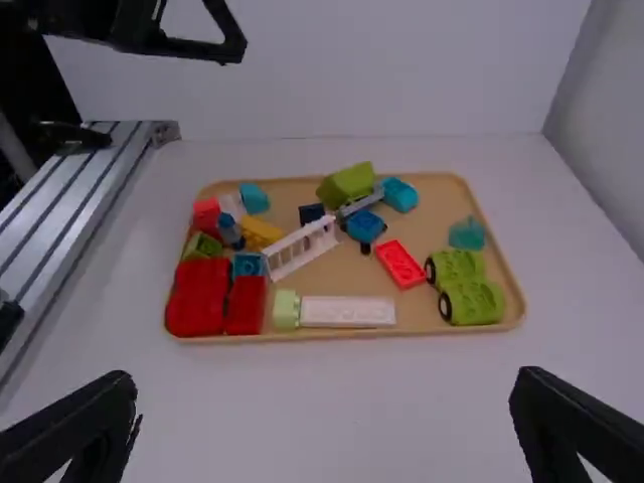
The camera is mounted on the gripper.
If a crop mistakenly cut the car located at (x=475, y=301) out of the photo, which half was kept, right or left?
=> left
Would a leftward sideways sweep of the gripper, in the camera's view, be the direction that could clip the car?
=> no
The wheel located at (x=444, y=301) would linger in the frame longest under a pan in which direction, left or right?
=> right
